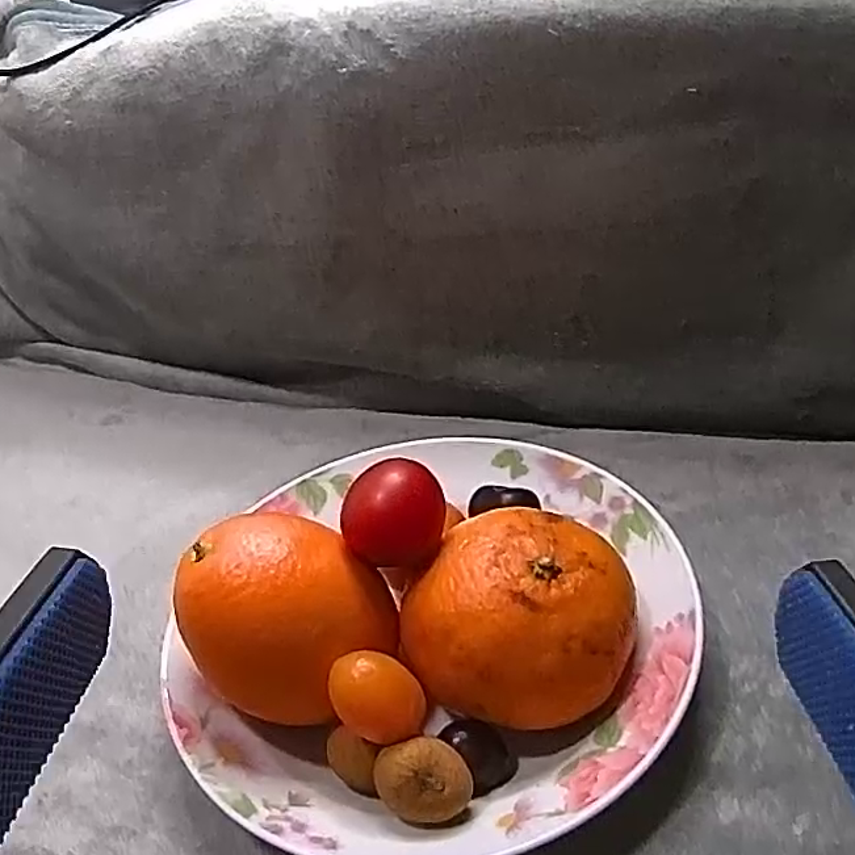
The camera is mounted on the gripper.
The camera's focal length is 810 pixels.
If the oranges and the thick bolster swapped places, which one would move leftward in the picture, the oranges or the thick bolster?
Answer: the thick bolster
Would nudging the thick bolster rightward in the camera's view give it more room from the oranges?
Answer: yes
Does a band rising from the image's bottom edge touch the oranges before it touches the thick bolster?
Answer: yes
